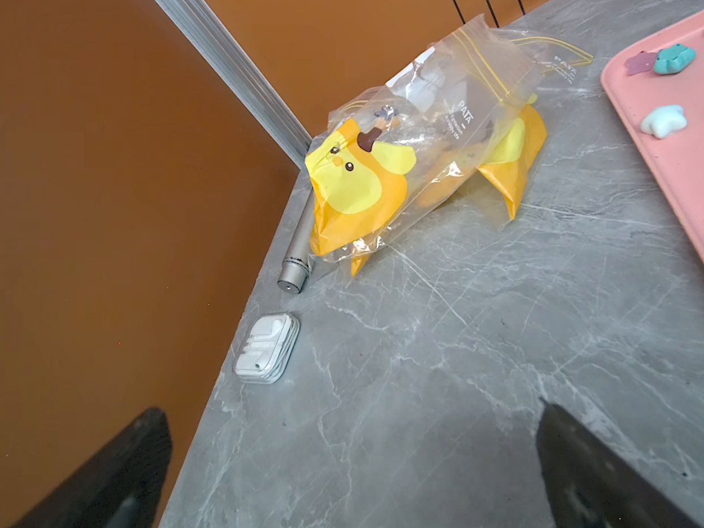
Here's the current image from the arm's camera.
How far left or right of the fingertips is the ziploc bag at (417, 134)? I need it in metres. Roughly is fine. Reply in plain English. Probably 0.05 metres right.
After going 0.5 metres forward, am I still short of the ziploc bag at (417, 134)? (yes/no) No.
